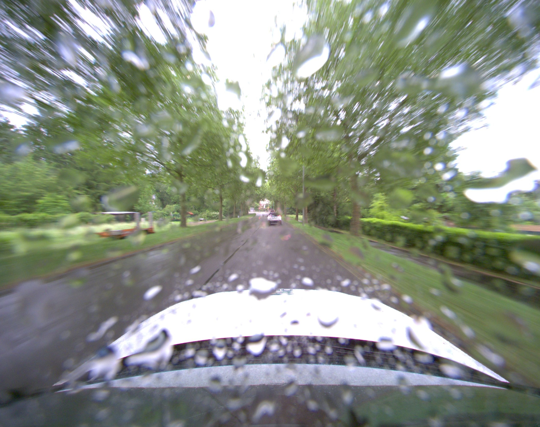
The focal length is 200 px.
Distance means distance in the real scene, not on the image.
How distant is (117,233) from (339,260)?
65.0 ft

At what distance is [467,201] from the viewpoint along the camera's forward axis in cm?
1682

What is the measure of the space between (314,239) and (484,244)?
8301 mm

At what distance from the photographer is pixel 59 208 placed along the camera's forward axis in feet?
93.9

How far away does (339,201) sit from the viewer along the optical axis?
1385 inches

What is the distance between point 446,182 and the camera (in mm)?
31575

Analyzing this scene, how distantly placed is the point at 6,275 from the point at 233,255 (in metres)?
5.22

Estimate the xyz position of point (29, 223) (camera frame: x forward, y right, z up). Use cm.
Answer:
(2190, -2653, -119)

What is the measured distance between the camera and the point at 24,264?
17.0 feet

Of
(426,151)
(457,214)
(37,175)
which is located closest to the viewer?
(426,151)

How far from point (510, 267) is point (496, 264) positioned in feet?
2.35

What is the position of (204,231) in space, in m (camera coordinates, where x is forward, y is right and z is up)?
(15.83, -5.46, -1.51)

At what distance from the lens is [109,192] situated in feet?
138

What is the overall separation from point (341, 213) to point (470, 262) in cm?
2415

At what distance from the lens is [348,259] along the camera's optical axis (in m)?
6.27

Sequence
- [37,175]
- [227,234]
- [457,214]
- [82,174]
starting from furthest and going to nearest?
[82,174] → [37,175] → [457,214] → [227,234]

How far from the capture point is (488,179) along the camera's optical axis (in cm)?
1584

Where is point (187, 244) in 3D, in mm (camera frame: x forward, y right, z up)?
(9561, -4088, -1515)

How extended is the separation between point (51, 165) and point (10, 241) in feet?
103

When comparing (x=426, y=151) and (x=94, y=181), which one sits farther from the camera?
(x=94, y=181)

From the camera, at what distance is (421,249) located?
14429mm

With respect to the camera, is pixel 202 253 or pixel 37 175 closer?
pixel 202 253
